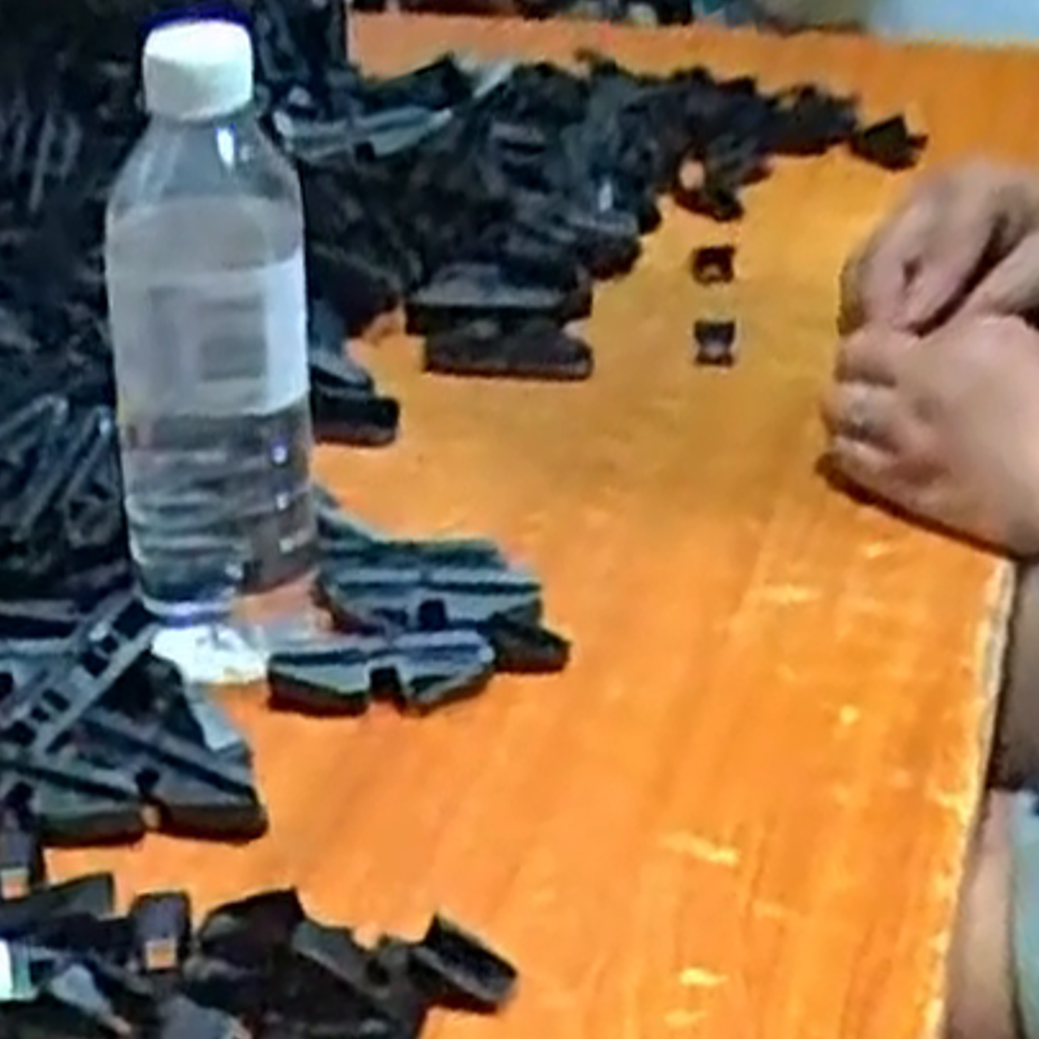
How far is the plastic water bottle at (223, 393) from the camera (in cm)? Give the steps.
Opposite edges: (198, 18), (223, 684)
Physical size ≈ 21.3 cm
Size in the image = √((223 − 198)² + (684 − 18)²) = 666 px
Focal length ≈ 2020 px
Distance = focal length × physical size ÷ size in the image = 2020 × 21.3 ÷ 666 = 64.6 cm
